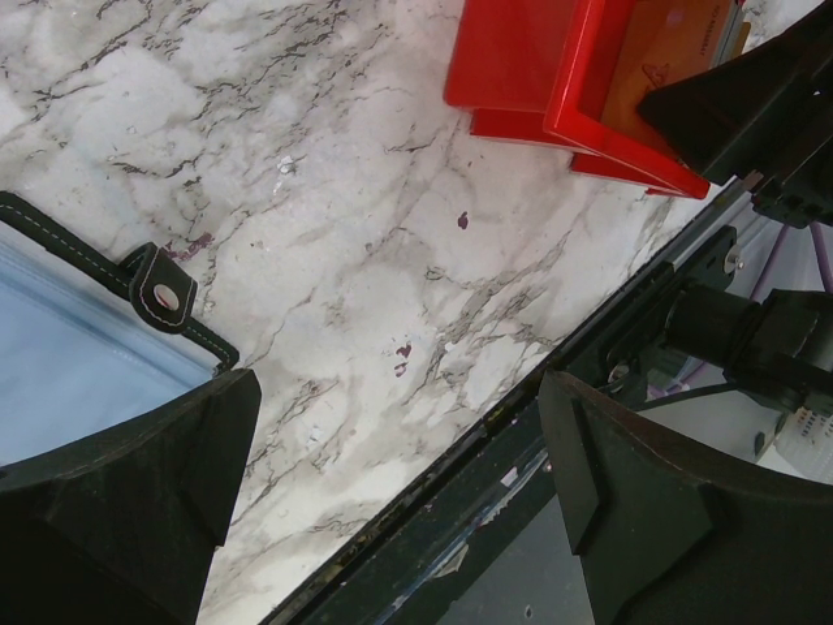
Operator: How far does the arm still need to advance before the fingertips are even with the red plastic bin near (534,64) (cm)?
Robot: 13.0 cm
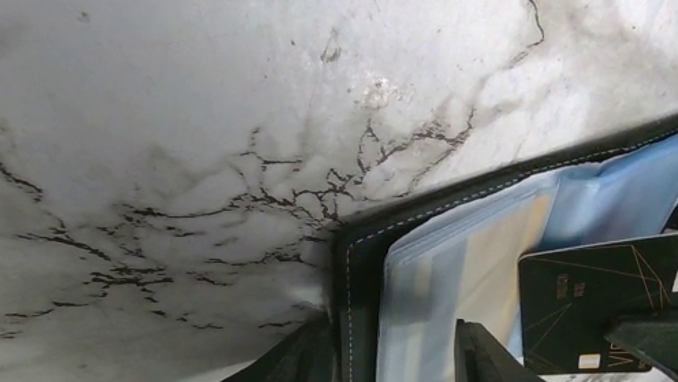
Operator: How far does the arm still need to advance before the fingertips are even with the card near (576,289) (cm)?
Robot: 3.3 cm
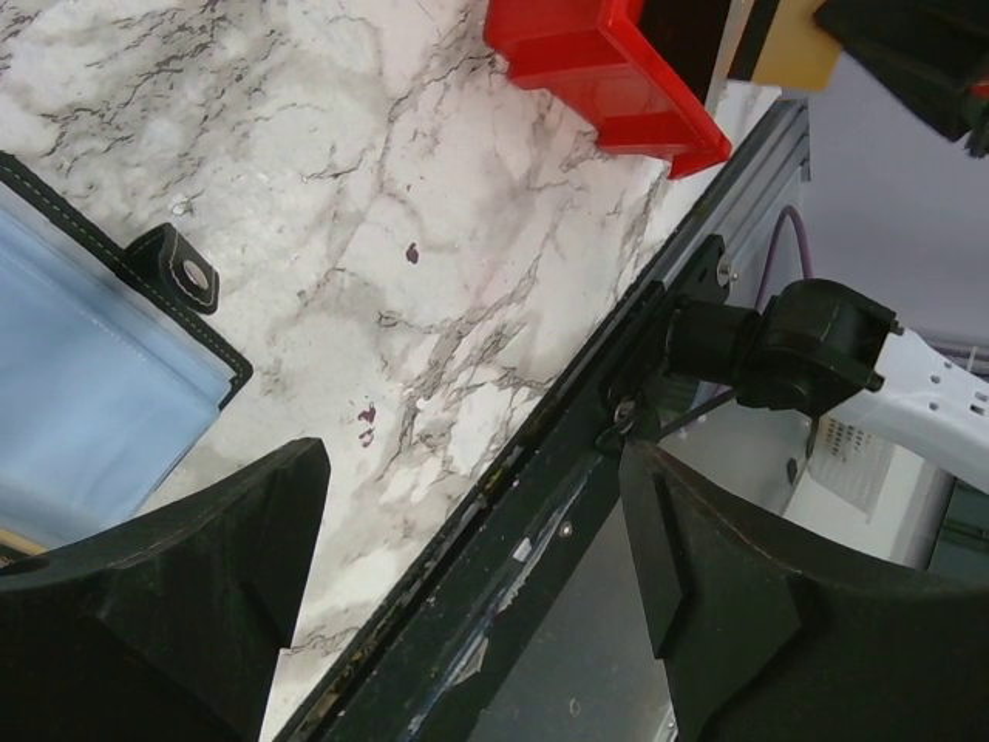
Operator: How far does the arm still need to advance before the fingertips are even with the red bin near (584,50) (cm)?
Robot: 19.5 cm
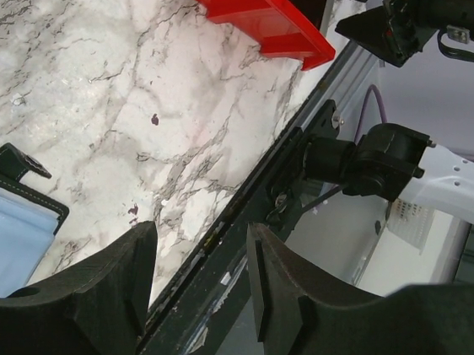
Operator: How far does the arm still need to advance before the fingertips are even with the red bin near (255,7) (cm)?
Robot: 18.5 cm
